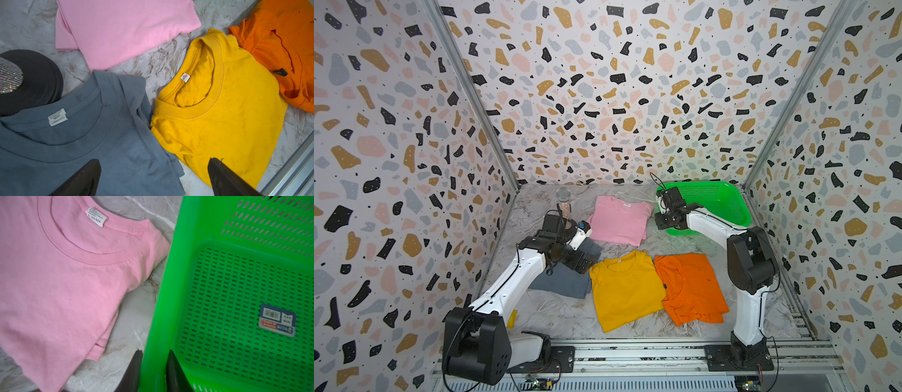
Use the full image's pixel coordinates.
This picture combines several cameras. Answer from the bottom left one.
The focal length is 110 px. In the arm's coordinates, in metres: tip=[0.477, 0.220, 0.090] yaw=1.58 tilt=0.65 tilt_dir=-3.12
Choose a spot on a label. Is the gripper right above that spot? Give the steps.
Label: at (276, 322)
Spot straight below the gripper: (155, 356)
Error right in the picture ≈ 0.184 m
Error up in the picture ≈ 0.025 m
Picture right, in the arm's axes = (cos(yaw), sin(yaw)) = (cos(1.58), sin(1.58)) = (-0.009, 1.000)
Picture up, in the arm's axes = (-sin(yaw), cos(yaw)) = (-1.000, -0.009)
Move = error right * picture right + error up * picture up = 0.184 * (-0.009, 1.000) + 0.025 * (-1.000, -0.009) = (-0.027, 0.184) m
Target = tip + move = (0.477, 0.220) + (-0.027, 0.184) = (0.450, 0.404) m
Length of the move = sqrt((-0.027)^2 + 0.184^2) = 0.186 m
Lined up (within 0.02 m)? 0.186 >= 0.02, so no
